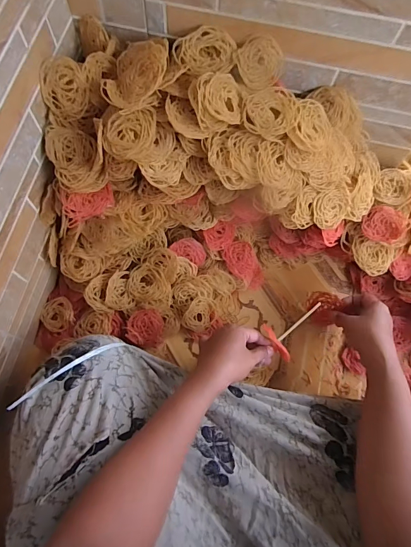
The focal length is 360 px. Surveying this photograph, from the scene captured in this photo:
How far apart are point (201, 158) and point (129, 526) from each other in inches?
16.11

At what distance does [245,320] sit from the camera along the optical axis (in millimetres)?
614

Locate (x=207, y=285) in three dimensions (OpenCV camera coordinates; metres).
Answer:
(0.002, 0.019, 0.580)

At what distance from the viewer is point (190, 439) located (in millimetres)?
395

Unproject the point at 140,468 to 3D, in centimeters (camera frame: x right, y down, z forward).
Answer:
(-6.6, 19.8, 35.7)

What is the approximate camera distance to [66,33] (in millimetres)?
472

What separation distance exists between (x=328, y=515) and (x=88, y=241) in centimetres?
48.3

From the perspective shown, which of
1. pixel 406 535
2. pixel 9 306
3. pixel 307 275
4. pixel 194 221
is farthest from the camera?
pixel 307 275

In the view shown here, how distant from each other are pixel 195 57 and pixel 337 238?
1.050ft

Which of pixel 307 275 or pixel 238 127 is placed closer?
pixel 238 127

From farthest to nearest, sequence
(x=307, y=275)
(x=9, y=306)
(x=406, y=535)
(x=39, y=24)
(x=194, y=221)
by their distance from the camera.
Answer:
(x=307, y=275) → (x=194, y=221) → (x=9, y=306) → (x=39, y=24) → (x=406, y=535)

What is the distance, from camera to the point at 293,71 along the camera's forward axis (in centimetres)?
49.1

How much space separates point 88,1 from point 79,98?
140 millimetres

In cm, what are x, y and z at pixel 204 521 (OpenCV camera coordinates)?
(-0.1, 29.7, 42.2)

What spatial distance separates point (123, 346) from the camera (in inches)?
19.47

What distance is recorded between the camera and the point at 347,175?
541 mm

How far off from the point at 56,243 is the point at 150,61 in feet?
0.949

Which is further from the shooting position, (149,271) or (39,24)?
(149,271)

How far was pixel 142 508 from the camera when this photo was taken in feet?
1.111

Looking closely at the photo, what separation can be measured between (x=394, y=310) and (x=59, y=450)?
0.544m

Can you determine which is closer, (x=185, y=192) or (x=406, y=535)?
(x=406, y=535)

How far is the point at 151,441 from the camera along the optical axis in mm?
377

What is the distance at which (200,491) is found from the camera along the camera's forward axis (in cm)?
43.7
